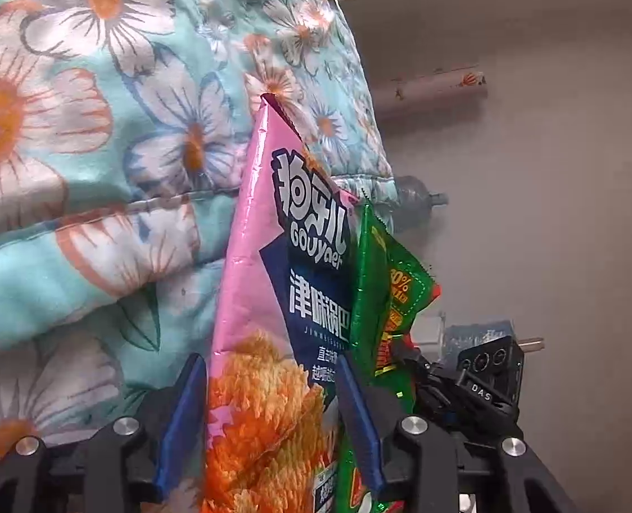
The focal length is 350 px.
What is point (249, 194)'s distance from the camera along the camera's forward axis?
0.13 metres

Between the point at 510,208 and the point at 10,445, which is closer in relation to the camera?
the point at 10,445

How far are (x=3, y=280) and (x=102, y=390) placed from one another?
1.70 inches

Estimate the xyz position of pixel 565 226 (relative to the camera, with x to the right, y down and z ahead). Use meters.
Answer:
(1.289, -0.173, 1.429)

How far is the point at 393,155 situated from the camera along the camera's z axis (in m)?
1.70

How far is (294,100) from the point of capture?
20.5 centimetres

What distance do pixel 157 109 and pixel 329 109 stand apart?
172 mm

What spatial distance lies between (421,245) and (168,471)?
181.3 centimetres

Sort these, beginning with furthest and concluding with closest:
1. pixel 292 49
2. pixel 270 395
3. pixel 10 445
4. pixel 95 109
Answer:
pixel 292 49 > pixel 270 395 > pixel 95 109 > pixel 10 445

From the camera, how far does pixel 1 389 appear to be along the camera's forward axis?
0.05m

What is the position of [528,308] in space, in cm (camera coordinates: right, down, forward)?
(115.9, 25.9, 160.0)

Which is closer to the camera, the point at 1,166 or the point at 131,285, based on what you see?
the point at 1,166

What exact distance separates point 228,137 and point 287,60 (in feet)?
0.34

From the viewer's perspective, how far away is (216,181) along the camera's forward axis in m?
0.13

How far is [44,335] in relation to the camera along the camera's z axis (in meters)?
0.07

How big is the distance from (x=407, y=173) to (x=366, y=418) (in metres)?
1.74

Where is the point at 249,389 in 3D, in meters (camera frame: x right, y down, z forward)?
(-0.023, 0.048, 0.116)

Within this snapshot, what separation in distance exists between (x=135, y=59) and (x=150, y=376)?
4.25 inches

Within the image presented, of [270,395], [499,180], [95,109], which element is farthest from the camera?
[499,180]

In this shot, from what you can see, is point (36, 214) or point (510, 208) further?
point (510, 208)

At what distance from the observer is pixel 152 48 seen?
0.324 ft

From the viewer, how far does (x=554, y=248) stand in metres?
1.48

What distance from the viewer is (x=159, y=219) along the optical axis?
0.341 ft
